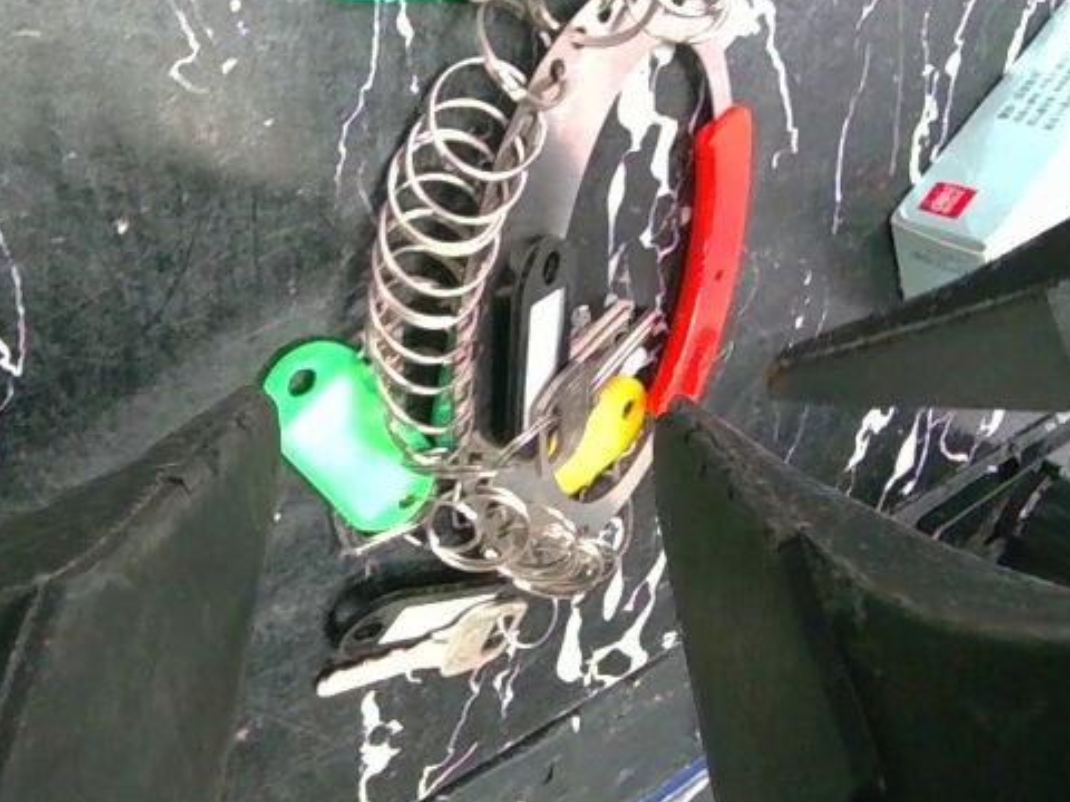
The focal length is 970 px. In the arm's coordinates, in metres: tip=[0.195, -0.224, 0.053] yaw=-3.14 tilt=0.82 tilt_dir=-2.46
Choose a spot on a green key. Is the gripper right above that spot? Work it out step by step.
Green key: at (319, 386)
Going straight down, the gripper lands at: (330, 330)
Error right in the picture ≈ -0.004 m
Error up in the picture ≈ -0.009 m
Picture right, in the arm's axes = (cos(yaw), sin(yaw)) = (cos(-3.14), sin(-3.14)) = (-1.000, -0.002)
Picture up, in the arm's axes = (-sin(yaw), cos(yaw)) = (0.002, -1.000)
Move = error right · picture right + error up · picture up = -0.004 · (-1.000, -0.002) + (-0.009) · (0.002, -1.000) = (0.004, 0.009) m
New position = tip + move = (0.195, -0.224) + (0.004, 0.009) = (0.199, -0.215) m
Distance to move = √(0.004² + 0.009²) = 0.010 m
Lined up (within 0.02 m)? 0.010 < 0.02, so yes
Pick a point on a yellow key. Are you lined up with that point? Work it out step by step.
Yellow key: at (616, 419)
Going straight down, the gripper lands at: (330, 330)
Error right in the picture ≈ 0.075 m
Error up in the picture ≈ -0.044 m
Picture right, in the arm's axes = (cos(yaw), sin(yaw)) = (cos(-3.14), sin(-3.14)) = (-1.000, -0.002)
Picture up, in the arm's axes = (-sin(yaw), cos(yaw)) = (0.002, -1.000)
Move = error right · picture right + error up · picture up = 0.075 · (-1.000, -0.002) + (-0.044) · (0.002, -1.000) = (-0.075, 0.044) m
New position = tip + move = (0.195, -0.224) + (-0.075, 0.044) = (0.120, -0.180) m
Distance to move = √((-0.075)² + 0.044²) = 0.087 m
Lined up (within 0.02 m)? 0.087 ≥ 0.02, so no
